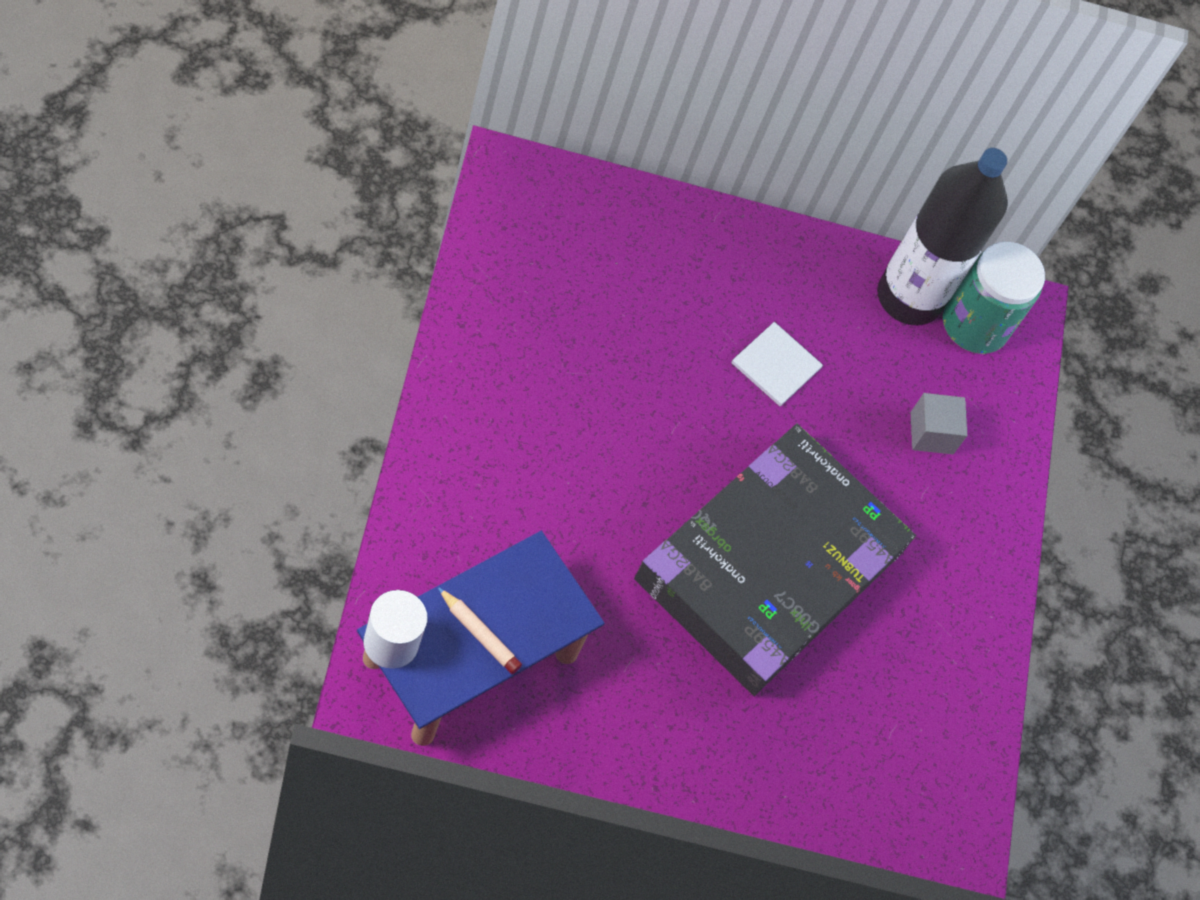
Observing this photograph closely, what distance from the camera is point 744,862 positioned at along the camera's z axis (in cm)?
208.7

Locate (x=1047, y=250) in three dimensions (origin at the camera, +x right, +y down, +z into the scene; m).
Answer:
(0.808, -0.360, 4.004)

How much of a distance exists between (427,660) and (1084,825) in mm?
1540

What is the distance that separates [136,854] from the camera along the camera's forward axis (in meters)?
3.214

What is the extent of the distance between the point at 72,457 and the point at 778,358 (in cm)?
129.4

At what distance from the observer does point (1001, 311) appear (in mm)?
2683

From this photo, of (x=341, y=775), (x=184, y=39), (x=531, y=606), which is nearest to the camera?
(x=341, y=775)

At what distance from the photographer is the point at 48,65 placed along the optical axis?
3780 millimetres

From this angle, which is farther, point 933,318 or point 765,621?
point 933,318

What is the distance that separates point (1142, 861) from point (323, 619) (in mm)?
1346

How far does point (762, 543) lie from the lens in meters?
2.545

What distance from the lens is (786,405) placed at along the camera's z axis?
269.5 centimetres

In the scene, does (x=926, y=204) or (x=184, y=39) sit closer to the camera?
(x=926, y=204)

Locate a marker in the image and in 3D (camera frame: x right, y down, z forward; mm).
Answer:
(482, 633), at (-126, 196, 2373)

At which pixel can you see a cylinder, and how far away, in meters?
(395, 629), 2.293 meters

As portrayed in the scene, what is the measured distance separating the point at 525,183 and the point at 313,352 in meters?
0.959

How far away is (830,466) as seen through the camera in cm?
260.7

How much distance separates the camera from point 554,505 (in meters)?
2.576

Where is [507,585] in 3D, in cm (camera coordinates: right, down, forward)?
(-10.1, 14.8, 242.0)
